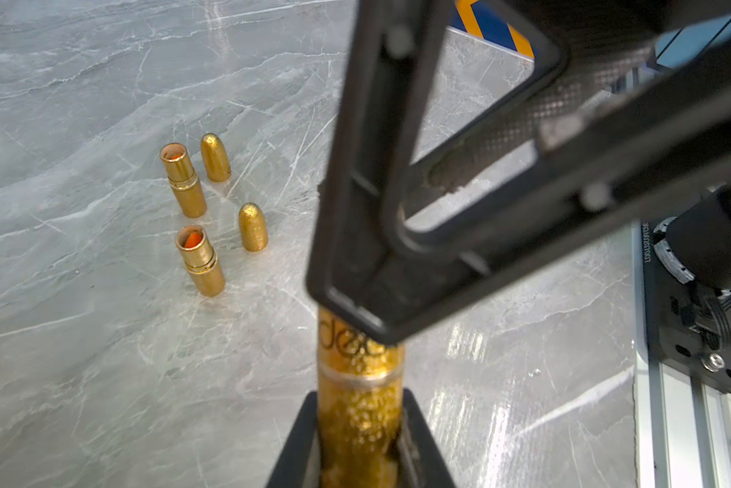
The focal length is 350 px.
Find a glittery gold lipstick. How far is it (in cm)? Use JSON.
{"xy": [358, 445], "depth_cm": 7.1}
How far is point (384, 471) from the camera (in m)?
0.07
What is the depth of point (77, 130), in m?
0.31
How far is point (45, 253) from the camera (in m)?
0.24
